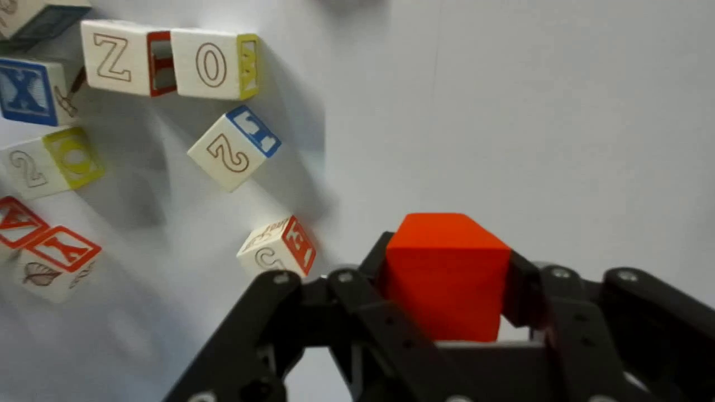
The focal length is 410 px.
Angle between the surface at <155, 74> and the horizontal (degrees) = 87
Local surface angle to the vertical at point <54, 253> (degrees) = 1
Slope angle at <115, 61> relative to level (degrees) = 3
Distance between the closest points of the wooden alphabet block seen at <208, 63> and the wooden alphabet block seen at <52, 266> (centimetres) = 13.9
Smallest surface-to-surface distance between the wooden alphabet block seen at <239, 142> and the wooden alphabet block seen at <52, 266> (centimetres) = 11.5
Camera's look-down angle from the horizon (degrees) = 65
